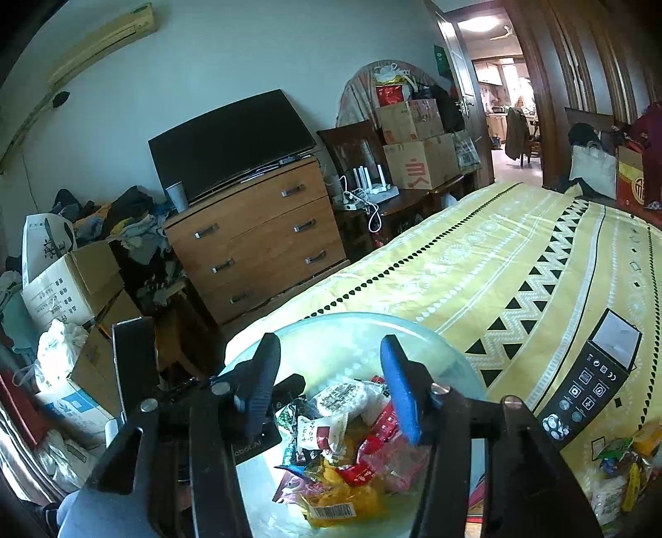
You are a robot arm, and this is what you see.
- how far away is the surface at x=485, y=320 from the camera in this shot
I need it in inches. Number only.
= 16.7
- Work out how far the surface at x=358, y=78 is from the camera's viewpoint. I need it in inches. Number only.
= 54.2
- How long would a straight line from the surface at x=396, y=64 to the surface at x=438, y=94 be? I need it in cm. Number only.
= 40.8
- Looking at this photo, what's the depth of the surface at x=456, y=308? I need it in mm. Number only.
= 470
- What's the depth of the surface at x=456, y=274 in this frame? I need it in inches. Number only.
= 21.7
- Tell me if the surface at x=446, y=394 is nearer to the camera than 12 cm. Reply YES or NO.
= YES.
